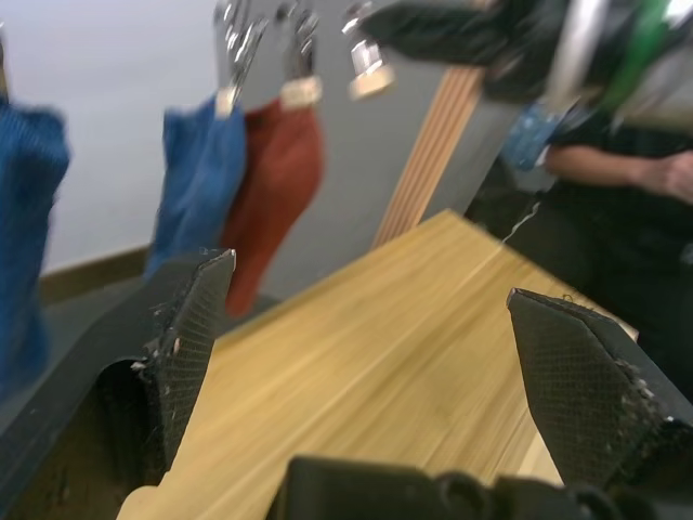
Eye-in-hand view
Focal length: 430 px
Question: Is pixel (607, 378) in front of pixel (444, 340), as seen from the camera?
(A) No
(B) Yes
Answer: B

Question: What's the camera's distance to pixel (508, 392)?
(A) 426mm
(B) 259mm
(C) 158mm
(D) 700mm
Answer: A

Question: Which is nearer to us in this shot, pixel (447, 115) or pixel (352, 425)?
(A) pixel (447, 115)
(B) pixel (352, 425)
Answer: B

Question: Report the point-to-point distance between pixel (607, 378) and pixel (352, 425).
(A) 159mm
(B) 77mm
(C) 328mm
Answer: C

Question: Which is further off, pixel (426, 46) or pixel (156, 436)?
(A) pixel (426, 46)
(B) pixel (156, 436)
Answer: A

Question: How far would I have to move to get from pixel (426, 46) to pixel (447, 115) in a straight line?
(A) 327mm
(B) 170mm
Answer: A

